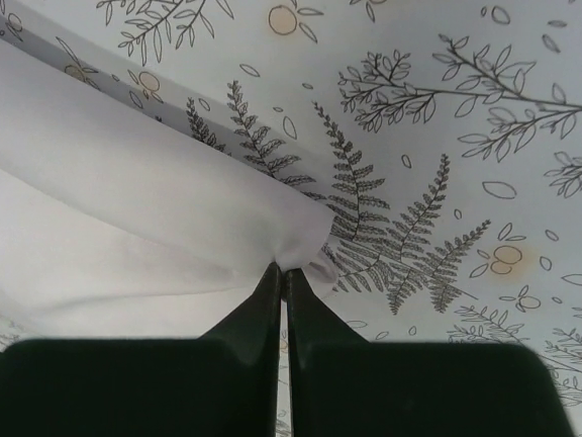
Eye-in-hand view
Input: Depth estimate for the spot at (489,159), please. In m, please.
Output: approx. 0.118 m
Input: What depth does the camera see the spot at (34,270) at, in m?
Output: approx. 0.187 m
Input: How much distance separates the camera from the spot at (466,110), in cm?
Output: approx. 11.2 cm
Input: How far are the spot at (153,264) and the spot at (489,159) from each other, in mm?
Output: approx. 138 mm
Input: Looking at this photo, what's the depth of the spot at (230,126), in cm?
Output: approx. 14.1 cm
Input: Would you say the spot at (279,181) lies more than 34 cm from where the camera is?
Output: no
